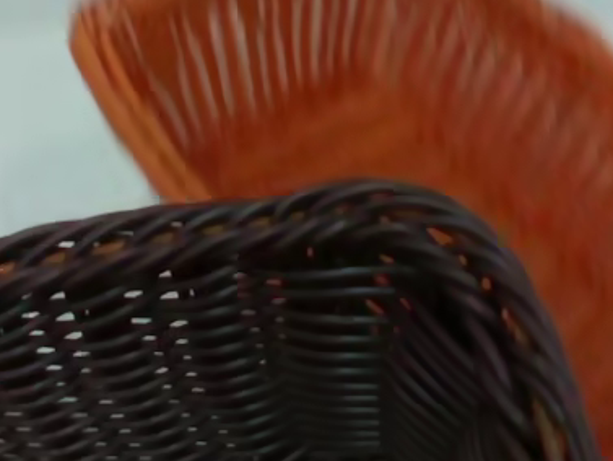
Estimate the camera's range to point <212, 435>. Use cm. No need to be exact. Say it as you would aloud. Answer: thirty-one centimetres
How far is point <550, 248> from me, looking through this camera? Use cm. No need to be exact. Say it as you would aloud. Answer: forty-three centimetres
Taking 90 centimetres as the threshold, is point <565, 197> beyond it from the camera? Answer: no
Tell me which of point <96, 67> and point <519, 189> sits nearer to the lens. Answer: point <96, 67>
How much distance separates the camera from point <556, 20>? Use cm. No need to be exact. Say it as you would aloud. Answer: forty centimetres
